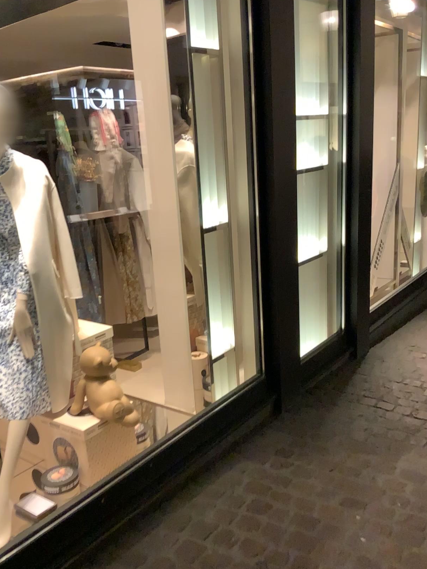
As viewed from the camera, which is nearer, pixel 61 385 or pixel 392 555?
pixel 392 555

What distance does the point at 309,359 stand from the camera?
3.39m

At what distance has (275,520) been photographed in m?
2.10

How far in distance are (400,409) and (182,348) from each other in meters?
1.27

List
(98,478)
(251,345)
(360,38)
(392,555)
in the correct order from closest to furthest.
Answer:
(392,555), (98,478), (251,345), (360,38)

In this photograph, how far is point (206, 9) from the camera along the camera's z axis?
2.69 metres

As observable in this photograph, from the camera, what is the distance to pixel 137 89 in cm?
307

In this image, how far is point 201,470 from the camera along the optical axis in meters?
2.43

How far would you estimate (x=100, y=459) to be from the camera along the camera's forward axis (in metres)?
2.50

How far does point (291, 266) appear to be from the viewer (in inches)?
112

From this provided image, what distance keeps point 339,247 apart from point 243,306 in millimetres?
1099

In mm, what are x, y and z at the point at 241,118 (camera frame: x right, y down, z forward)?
(131, -785, 2672)

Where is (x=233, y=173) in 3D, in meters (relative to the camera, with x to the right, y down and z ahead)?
(0.10, -0.55, 2.79)

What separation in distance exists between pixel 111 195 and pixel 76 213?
347 millimetres

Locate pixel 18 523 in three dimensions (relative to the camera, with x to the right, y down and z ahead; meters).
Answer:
(-0.72, 0.89, 2.07)

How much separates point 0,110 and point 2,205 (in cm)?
39

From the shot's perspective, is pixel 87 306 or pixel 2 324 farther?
pixel 87 306

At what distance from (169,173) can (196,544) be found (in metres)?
1.97

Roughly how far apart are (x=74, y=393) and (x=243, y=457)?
2.73 ft

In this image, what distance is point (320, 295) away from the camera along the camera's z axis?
11.6 feet

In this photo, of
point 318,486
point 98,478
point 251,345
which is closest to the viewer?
point 318,486

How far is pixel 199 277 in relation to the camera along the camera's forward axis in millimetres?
3298

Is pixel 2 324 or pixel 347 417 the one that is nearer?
pixel 2 324
